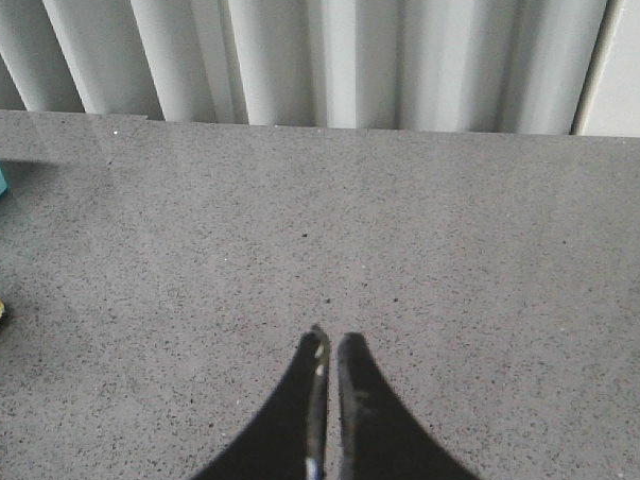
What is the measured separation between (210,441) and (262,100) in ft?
1.48

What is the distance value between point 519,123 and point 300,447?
66.2cm

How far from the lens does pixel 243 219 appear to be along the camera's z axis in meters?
0.56

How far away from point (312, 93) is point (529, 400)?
46.1cm

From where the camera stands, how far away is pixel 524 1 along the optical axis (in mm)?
571

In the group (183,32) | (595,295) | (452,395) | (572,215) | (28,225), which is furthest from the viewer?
(183,32)

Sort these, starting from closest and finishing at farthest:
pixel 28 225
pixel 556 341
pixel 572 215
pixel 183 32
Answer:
1. pixel 556 341
2. pixel 572 215
3. pixel 28 225
4. pixel 183 32

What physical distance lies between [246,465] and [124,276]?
47.0 centimetres

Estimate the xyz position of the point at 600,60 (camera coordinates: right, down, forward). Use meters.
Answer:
(0.313, -0.201, 0.574)

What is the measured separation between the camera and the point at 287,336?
1.440 feet

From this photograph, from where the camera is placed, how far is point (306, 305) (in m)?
0.46

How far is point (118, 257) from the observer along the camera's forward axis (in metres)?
0.52

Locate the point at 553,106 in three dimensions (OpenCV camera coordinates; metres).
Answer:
(0.282, -0.161, 0.622)

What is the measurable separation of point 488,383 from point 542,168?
0.974 ft

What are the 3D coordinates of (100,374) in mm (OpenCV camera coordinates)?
(-175, 107, 424)

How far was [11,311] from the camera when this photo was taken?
1.572 feet

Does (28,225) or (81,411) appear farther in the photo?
(28,225)

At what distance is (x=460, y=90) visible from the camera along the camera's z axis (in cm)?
63.1

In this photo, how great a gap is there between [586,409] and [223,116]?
564 mm

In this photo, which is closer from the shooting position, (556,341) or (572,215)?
(556,341)

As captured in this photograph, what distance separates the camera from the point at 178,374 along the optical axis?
16.52 inches

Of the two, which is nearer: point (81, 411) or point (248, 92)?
point (81, 411)

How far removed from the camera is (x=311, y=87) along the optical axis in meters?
0.68
